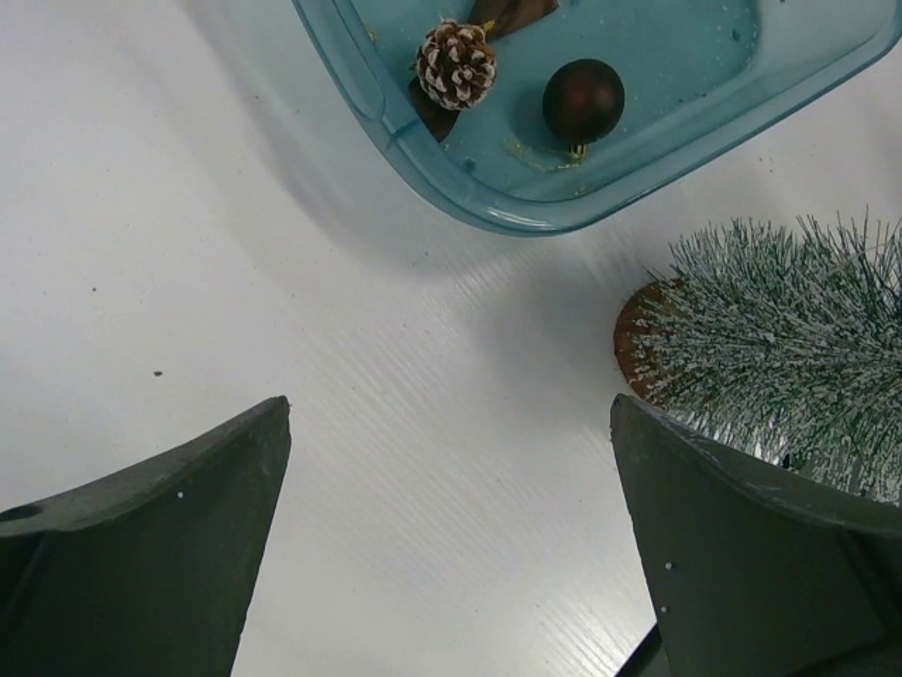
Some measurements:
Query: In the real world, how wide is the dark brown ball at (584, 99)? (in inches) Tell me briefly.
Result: 1.8 in, roughly.
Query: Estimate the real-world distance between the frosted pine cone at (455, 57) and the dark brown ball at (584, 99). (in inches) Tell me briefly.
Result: Straight line: 3.0 in.
